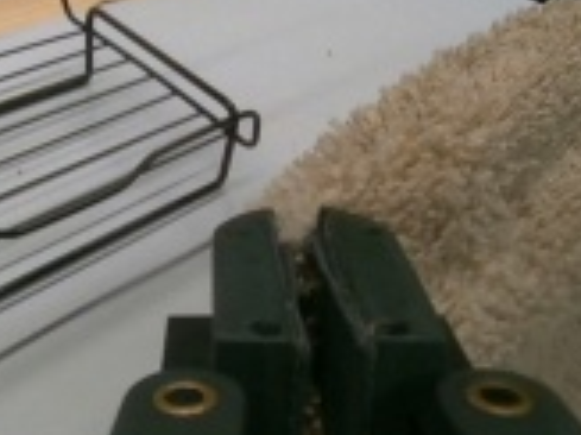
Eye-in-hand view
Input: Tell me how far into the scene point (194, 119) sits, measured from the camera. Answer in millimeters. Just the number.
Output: 405
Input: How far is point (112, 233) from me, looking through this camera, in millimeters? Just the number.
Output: 327
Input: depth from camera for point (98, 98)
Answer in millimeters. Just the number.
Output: 404
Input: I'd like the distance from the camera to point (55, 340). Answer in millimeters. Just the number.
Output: 280
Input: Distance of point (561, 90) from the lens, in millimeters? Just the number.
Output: 148
